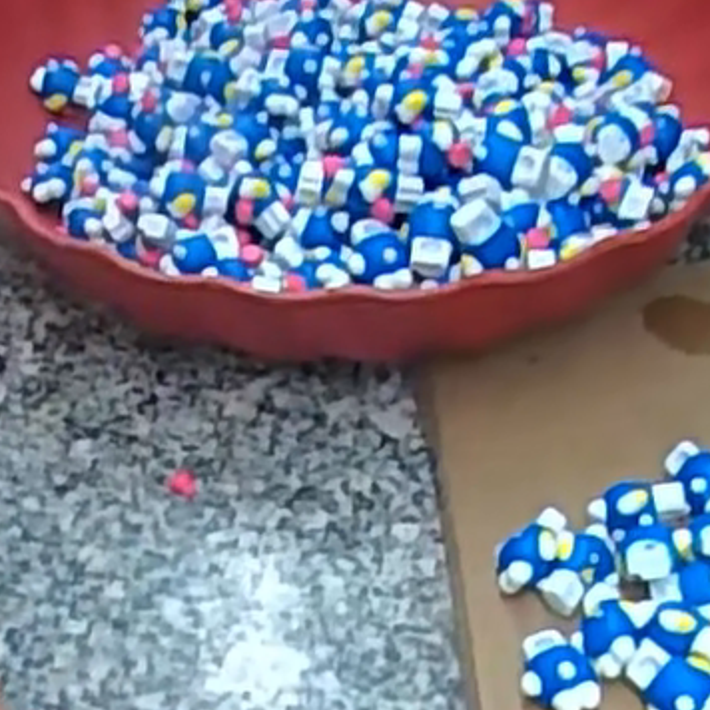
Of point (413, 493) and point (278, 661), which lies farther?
point (413, 493)

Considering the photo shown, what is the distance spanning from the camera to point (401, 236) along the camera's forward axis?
345 millimetres

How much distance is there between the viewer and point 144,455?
352 mm

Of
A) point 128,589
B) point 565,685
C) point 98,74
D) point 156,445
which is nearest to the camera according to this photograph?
point 565,685

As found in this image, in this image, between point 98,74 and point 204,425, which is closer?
point 204,425

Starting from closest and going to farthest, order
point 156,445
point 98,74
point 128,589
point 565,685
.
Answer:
point 565,685, point 128,589, point 156,445, point 98,74

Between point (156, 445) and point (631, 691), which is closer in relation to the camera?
point (631, 691)

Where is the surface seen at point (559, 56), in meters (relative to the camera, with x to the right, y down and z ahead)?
(0.063, -0.092, 0.442)

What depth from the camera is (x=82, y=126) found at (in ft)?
1.435

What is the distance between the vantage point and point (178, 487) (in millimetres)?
343

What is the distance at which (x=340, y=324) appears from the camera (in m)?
0.331

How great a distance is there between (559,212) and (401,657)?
0.415ft

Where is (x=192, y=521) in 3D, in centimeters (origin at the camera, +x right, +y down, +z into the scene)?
(-4.1, 4.2, 33.5)

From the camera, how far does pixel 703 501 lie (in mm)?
326

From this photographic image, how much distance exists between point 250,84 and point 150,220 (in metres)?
0.067

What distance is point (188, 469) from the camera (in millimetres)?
348

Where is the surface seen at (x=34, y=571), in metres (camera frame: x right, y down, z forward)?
(-0.079, 0.053, 0.323)

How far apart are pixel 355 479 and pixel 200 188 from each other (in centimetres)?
9.8

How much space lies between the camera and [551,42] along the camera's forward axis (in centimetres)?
44.9

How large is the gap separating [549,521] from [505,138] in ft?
0.331

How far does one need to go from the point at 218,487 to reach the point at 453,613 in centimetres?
6.9

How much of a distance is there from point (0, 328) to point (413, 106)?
0.133 metres

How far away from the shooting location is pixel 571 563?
310mm
